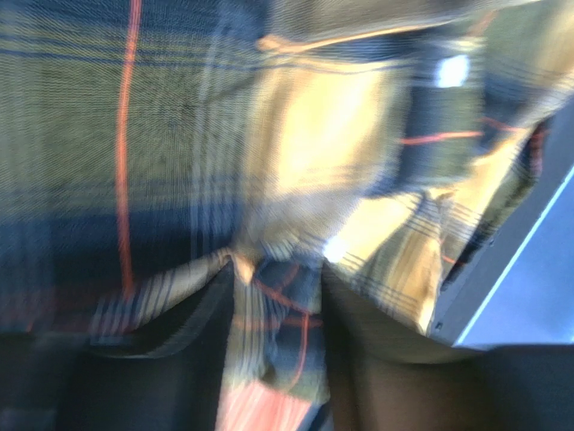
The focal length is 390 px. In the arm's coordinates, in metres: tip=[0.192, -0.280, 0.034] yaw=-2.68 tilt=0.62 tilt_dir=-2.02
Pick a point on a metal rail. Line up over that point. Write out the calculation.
Metal rail: at (555, 233)
Where the gripper would land: (253, 243)
Error right in the image ≈ 0.307 m
Error up in the image ≈ -0.091 m (as if seen from straight overhead; perspective puts the point's pixel above the landing spot)
Image right, in the arm's axes = (cos(yaw), sin(yaw)) = (cos(-2.68), sin(-2.68)) = (-0.895, -0.445)
Image up, in the arm's axes = (-sin(yaw), cos(yaw)) = (0.445, -0.895)
Move = error right × image right + error up × image up = 0.307 × (-0.895, -0.445) + (-0.091) × (0.445, -0.895) = (-0.315, -0.055) m
New position = tip + move = (0.192, -0.280) + (-0.315, -0.055) = (-0.123, -0.335) m
Length of the move = √((-0.315)² + (-0.055)²) = 0.320 m
Lined up already (within 0.02 m)? 0.320 ≥ 0.02, so no
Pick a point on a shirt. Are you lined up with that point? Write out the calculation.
Shirt: at (26, 135)
Where the gripper would land: (253, 243)
Error right in the image ≈ -0.070 m
Error up in the image ≈ 0.055 m
Image right, in the arm's axes = (cos(yaw), sin(yaw)) = (cos(-2.68), sin(-2.68)) = (-0.895, -0.445)
Image up, in the arm's axes = (-sin(yaw), cos(yaw)) = (0.445, -0.895)
Move = error right × image right + error up × image up = -0.070 × (-0.895, -0.445) + 0.055 × (0.445, -0.895) = (0.087, -0.018) m
New position = tip + move = (0.192, -0.280) + (0.087, -0.018) = (0.279, -0.298) m
Length of the move = √(0.087² + (-0.018)²) = 0.089 m
Lined up (within 0.02 m)? 0.089 ≥ 0.02, so no
